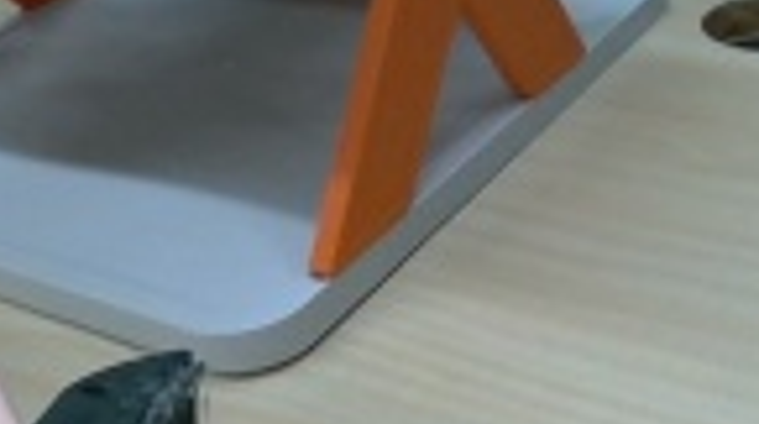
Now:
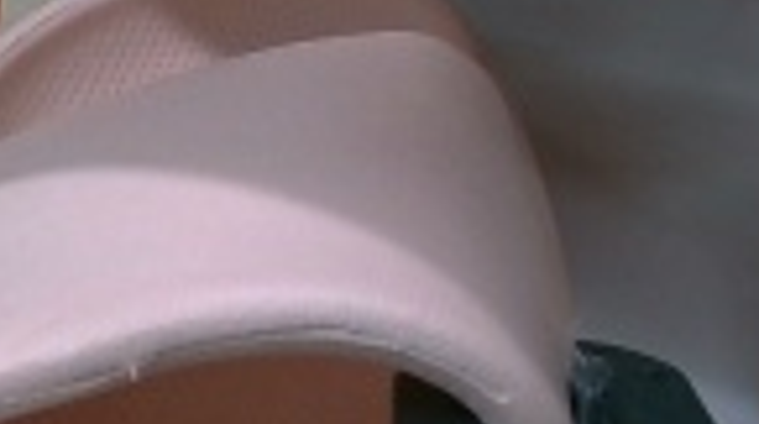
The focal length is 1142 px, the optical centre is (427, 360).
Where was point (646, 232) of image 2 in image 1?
[307, 149]
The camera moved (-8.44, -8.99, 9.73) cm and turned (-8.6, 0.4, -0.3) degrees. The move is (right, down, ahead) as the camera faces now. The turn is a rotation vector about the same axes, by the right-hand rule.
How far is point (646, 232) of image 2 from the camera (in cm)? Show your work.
In image 1: (307, 149)
Lens distortion: small
Without the rotation = (307, 149) rotated by (8.6, -0.4, 0.3) degrees = (296, -36)
Parallax in x = 296 - 646 = -350 px
Pixels from centre = 296 - 427 = -131 px
Depth = (focal length * move right - pixels from centre * move ahead) / parallax = (1142 * (-8.44) - (-131) * 9.73) / (-350) = (-9638.48 - (-1274.63)) / (-350) = -8363.85 / (-350) = 23.9 cm
